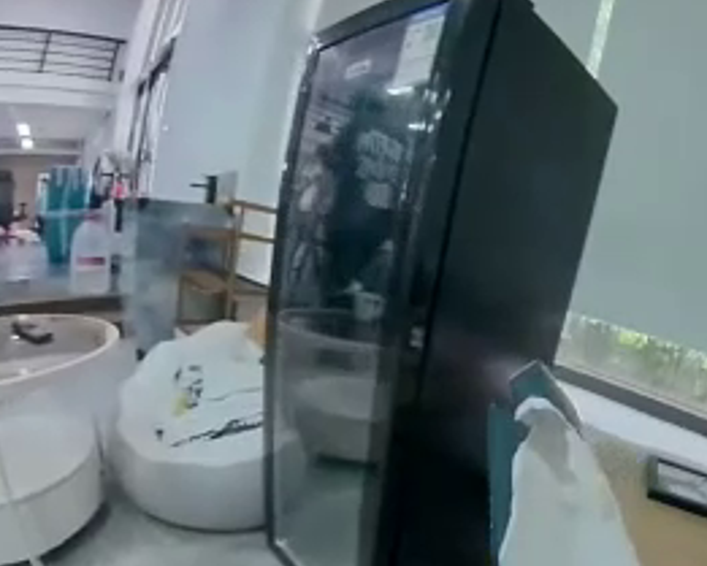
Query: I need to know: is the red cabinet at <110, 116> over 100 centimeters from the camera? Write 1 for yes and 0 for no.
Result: Not found.
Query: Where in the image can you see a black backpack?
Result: Not visible.
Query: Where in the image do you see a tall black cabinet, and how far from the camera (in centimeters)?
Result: <423, 293>, 47 centimeters
